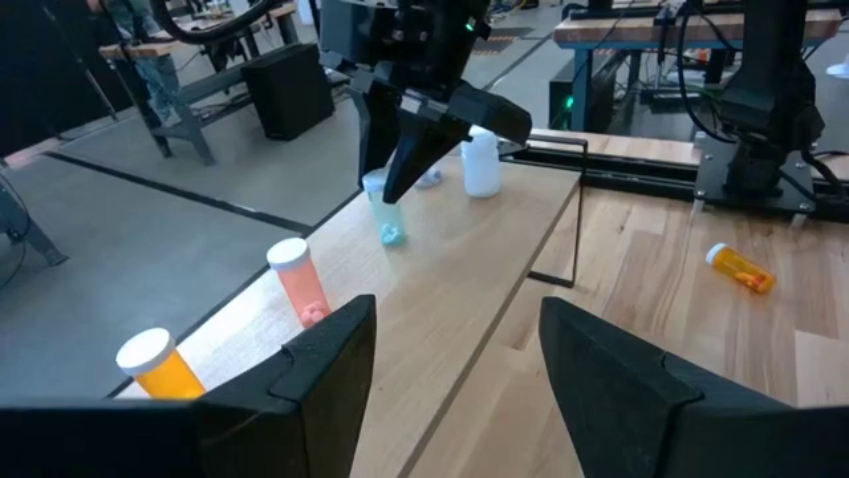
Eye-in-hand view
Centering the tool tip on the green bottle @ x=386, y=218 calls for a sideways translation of two inches to the left.
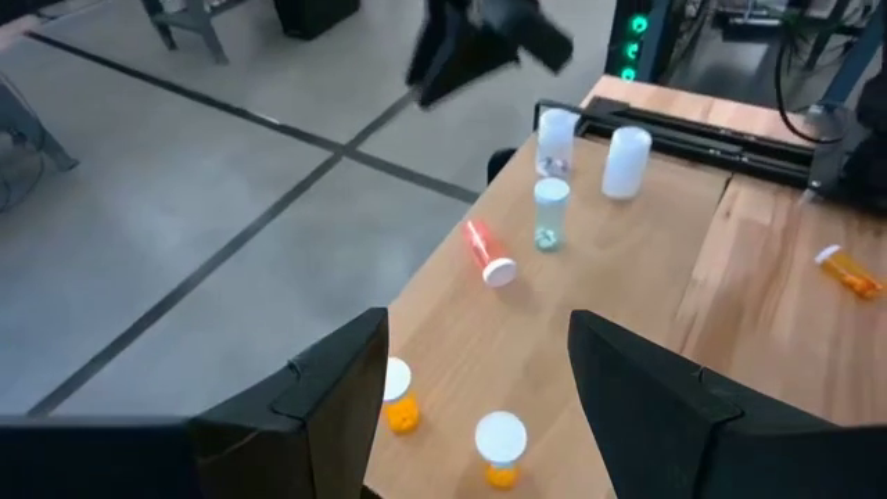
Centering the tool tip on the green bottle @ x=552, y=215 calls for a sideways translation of three inches to the right.
